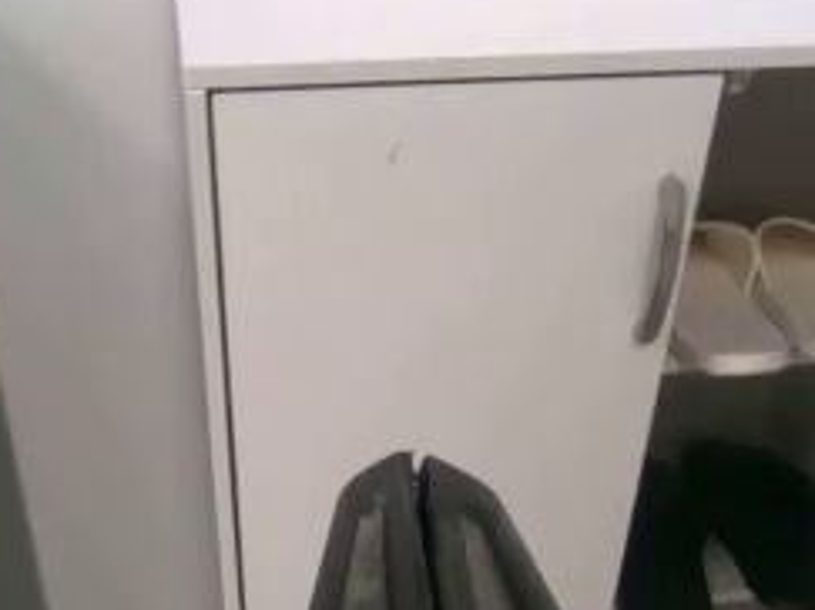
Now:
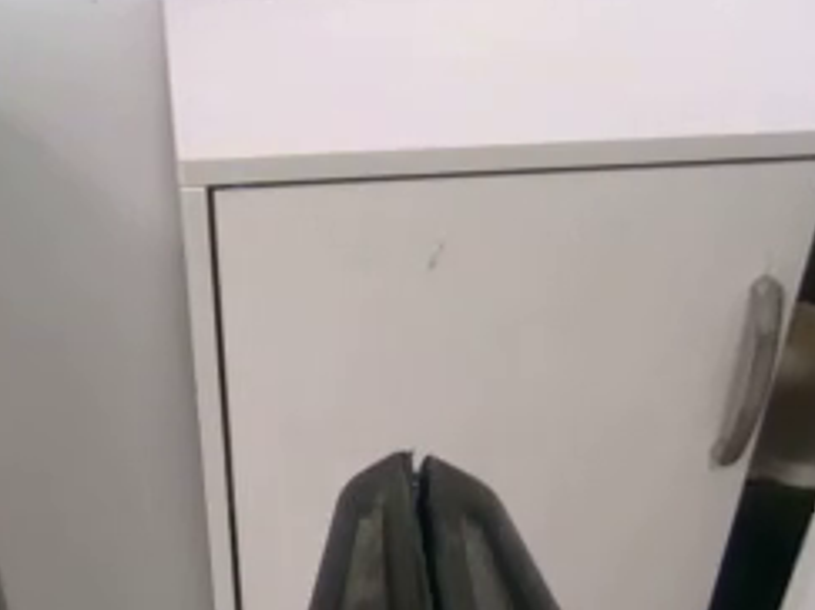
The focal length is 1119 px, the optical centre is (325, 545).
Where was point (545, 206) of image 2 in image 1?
[484, 111]
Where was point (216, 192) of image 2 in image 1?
[214, 95]
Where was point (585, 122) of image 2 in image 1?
[518, 43]
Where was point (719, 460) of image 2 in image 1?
[640, 339]
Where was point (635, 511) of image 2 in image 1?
[572, 387]
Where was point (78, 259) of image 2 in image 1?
[96, 191]
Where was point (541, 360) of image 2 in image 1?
[486, 247]
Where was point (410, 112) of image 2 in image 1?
[376, 36]
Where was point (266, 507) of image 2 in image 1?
[257, 374]
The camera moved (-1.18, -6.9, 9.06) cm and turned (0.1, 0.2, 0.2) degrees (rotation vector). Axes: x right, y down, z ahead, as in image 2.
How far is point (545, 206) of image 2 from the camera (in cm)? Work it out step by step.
In image 1: (484, 111)
Lens distortion: small
Corrected for the turn = (484, 111) rotated by (-0.1, -0.2, -0.2) degrees = (478, 113)
Parallax in y = 113 - 206 = -93 px
Pixels from centre = 113 - 545 = -432 px
Depth = (focal length * move down - pixels from centre * move ahead) / parallax = (1119 * (-6.9) - (-432) * 9.06) / (-93) = (-7721.1 - (-3913.92)) / (-93) = -3807.18 / (-93) = 40.9 cm
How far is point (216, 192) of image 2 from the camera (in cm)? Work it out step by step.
In image 1: (214, 95)
Lens distortion: small
Corrected for the turn = (214, 95) rotated by (-0.1, -0.2, -0.2) degrees = (209, 98)
Parallax in y = 98 - 192 = -94 px
Pixels from centre = 98 - 545 = -447 px
Depth = (focal length * move down - pixels from centre * move ahead) / parallax = (1119 * (-6.9) - (-447) * 9.06) / (-94) = (-7721.1 - (-4049.82)) / (-94) = -3671.28 / (-94) = 39.1 cm
